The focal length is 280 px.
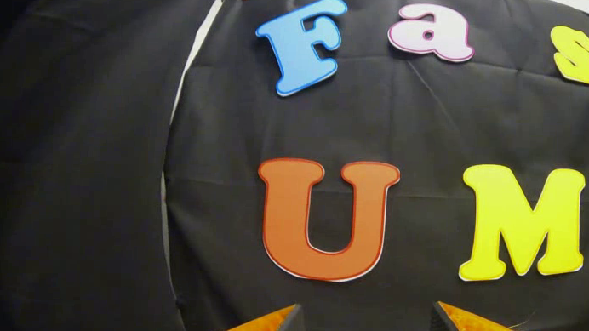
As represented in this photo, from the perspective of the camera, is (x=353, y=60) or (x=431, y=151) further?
(x=353, y=60)

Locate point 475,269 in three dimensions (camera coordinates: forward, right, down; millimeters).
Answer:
(461, 387, 264)

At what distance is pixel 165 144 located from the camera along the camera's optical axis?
709 millimetres

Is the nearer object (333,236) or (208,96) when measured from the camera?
(333,236)

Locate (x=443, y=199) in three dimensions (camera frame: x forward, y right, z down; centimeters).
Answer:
(52.7, 32.3, 8.4)

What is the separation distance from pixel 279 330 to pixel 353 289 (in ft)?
1.674

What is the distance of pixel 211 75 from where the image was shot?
2.665ft

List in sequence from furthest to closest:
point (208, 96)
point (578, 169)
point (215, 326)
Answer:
1. point (208, 96)
2. point (215, 326)
3. point (578, 169)

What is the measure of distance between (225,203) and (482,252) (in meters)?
0.641

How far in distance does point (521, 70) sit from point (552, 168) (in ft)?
1.079

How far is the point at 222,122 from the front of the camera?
75.0cm

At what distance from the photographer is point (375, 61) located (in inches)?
25.62

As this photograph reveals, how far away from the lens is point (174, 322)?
604 mm

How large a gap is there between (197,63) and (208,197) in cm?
49.5

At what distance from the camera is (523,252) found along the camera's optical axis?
1.390 ft

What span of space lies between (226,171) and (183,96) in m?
0.325

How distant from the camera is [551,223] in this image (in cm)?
41.0

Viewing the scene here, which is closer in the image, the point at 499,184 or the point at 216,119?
the point at 499,184

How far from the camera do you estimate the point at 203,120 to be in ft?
2.532

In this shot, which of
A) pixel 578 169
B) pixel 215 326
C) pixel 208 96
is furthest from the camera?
pixel 208 96

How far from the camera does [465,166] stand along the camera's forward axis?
0.526 metres

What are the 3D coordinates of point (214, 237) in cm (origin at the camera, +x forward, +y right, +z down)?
(67.7, -22.0, 20.5)

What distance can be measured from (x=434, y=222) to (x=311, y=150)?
34.3 centimetres
